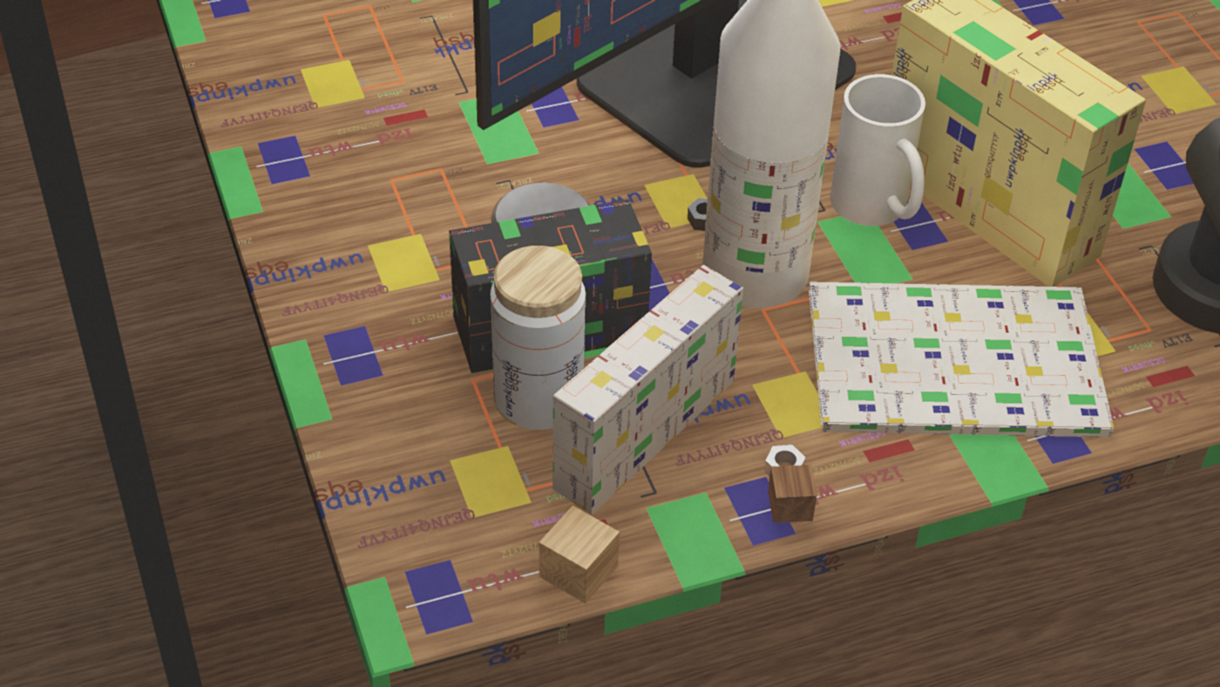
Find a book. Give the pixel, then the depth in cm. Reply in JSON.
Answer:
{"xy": [957, 360], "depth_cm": 149.9}

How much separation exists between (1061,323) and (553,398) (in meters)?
0.446

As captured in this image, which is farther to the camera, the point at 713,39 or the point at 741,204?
the point at 713,39

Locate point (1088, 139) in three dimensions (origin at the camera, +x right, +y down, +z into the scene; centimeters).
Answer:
(36.4, -15.5, 145.6)

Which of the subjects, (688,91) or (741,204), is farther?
(688,91)

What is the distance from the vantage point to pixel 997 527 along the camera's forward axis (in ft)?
8.068

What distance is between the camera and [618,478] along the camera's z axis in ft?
4.602

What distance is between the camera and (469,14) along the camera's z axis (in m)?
1.806

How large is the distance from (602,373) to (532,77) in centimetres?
31.4

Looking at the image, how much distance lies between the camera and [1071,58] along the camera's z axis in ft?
4.948

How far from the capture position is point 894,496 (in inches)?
55.76

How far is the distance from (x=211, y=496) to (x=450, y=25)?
909mm

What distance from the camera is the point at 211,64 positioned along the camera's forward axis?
174.5cm

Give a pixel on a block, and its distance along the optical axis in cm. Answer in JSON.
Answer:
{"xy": [579, 554], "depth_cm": 132.3}

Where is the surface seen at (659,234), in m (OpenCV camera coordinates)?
(0.041, -0.091, 1.604)

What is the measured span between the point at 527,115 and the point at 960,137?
0.387m

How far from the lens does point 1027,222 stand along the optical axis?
5.102 ft

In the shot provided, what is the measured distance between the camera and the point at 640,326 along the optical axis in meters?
1.385

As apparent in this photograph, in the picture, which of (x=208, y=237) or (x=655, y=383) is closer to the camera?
(x=655, y=383)
